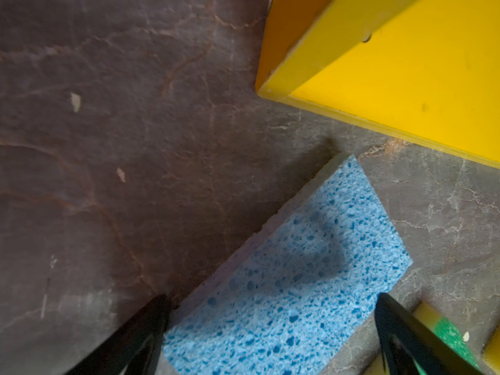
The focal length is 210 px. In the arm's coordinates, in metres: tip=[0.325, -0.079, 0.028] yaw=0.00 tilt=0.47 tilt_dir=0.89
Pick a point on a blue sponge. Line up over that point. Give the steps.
Blue sponge: pixel (272, 315)
Spot straight below the gripper: (268, 300)
Offset right in the image ≈ 0.002 m
Offset up in the image ≈ -0.008 m
Image right, in the arm's axes = (cos(yaw), sin(yaw)) = (cos(0.00), sin(0.00)) = (1.000, 0.000)
Image up, in the arm's axes = (-sin(yaw), cos(yaw)) = (0.000, 1.000)
Move = offset right × image right + offset up × image up = 0.002 × (1.000, 0.000) + (-0.008) × (0.000, 1.000) = (0.002, -0.008) m
New position = tip + move = (0.325, -0.079) + (0.002, -0.008) = (0.327, -0.087) m
Length of the move = √(0.002² + (-0.008)²) = 0.008 m
Lined up already (within 0.02 m)? 0.008 < 0.02, so yes
